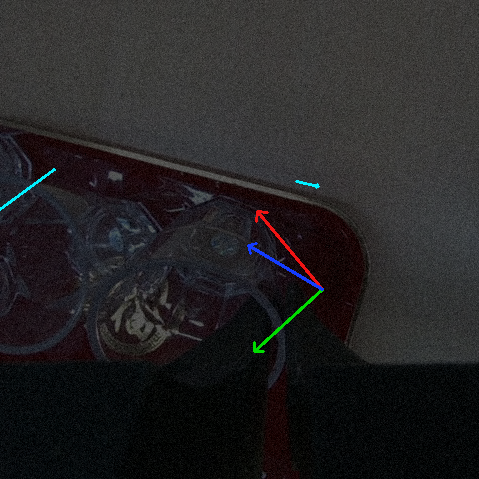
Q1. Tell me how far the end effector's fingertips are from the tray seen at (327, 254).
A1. Approximately 4.7 cm.

